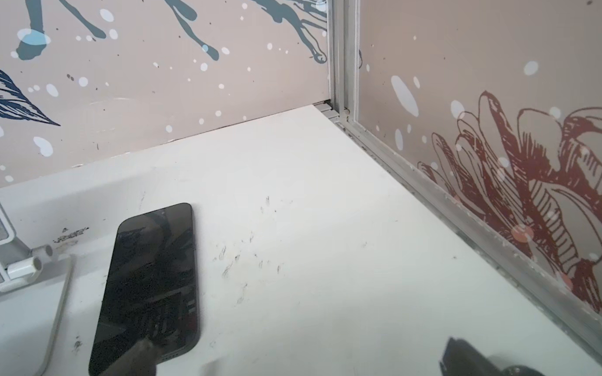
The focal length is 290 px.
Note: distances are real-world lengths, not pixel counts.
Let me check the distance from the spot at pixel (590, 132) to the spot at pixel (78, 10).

It comes to 52.9 centimetres.

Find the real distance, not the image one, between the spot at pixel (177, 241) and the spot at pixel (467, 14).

approx 33.1 centimetres

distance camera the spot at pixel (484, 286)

Somewhere near 21.8 centimetres.

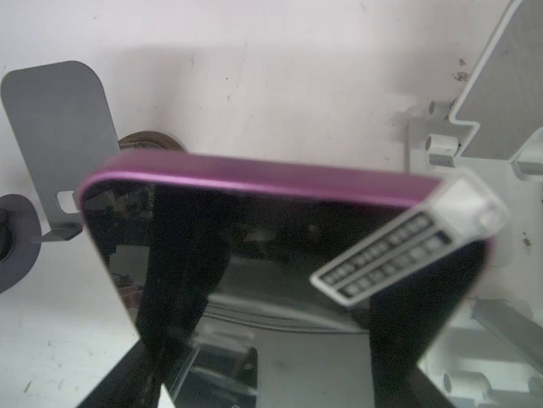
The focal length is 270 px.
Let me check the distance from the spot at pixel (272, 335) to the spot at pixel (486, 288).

It comes to 19.8 centimetres.

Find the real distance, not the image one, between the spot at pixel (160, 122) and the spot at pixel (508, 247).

approx 29.7 centimetres

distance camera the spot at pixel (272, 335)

Somewhere near 6.5 centimetres.

